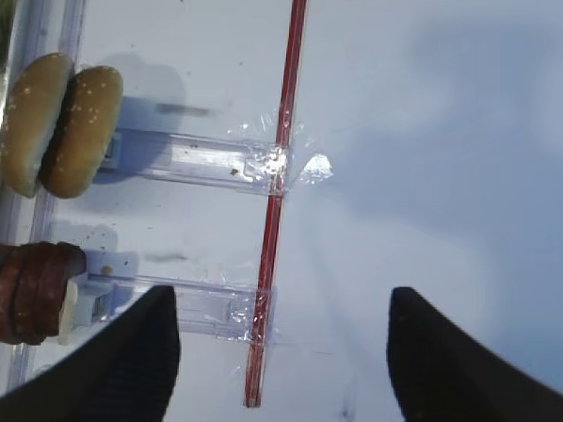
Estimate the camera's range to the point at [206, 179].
34.2 centimeters.
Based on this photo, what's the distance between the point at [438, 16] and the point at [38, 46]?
30.1 centimeters.
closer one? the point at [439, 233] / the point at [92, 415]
The point at [92, 415].
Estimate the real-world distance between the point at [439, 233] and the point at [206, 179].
17.8 centimeters.
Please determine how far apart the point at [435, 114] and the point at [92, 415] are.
32.6 centimeters.
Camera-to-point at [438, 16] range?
34.7 centimeters.
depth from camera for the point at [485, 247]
34.4 centimeters.
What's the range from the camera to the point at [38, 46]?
34.1 centimeters.
